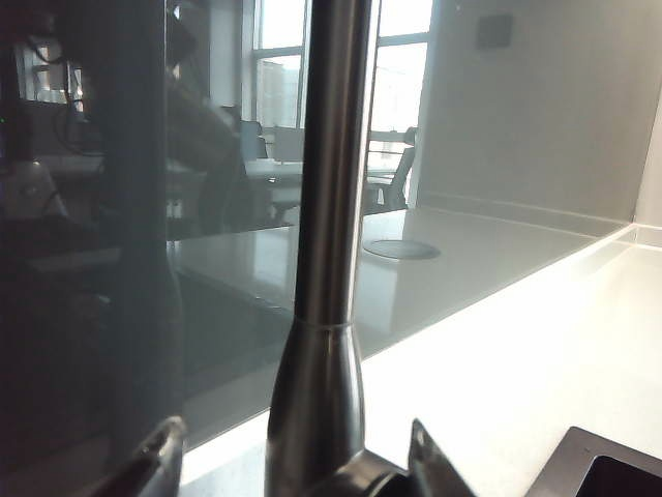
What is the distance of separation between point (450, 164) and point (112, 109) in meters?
0.282

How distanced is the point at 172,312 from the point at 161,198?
0.174 ft

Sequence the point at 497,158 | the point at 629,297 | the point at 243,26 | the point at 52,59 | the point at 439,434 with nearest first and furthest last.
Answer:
1. the point at 52,59
2. the point at 243,26
3. the point at 439,434
4. the point at 497,158
5. the point at 629,297

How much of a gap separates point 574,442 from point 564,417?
3.4cm

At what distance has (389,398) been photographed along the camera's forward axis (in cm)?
36.0

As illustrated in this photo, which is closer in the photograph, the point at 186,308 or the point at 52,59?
the point at 52,59

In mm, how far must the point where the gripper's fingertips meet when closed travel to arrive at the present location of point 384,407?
273

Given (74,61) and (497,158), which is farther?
(497,158)

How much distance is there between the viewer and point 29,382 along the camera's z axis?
0.588 ft

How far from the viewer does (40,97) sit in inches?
6.37

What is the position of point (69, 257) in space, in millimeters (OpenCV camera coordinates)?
(-103, 3, 180)

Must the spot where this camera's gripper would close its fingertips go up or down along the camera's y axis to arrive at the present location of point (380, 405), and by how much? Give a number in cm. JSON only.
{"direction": "down", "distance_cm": 7.8}

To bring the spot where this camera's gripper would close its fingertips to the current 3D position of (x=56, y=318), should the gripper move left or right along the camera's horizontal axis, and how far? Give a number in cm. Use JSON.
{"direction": "left", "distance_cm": 10.0}

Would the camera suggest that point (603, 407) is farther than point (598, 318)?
No

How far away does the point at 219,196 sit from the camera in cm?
22.3

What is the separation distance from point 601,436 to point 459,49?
311 mm

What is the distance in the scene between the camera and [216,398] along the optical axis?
24.7cm

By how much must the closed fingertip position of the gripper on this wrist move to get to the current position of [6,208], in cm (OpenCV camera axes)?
(-10.5, -5.2, 6.7)

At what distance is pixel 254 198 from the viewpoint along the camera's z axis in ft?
0.784

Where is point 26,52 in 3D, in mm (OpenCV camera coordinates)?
(-104, -66, 156)

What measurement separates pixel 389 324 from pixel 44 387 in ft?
0.808

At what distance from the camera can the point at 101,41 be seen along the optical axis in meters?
0.172

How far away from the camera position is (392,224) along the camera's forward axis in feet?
1.153

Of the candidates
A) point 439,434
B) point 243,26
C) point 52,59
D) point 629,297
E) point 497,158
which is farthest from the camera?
point 629,297

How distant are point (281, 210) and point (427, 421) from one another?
203 mm

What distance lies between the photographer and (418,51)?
0.326 m

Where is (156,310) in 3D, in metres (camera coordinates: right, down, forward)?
(-0.082, 0.027, 0.211)
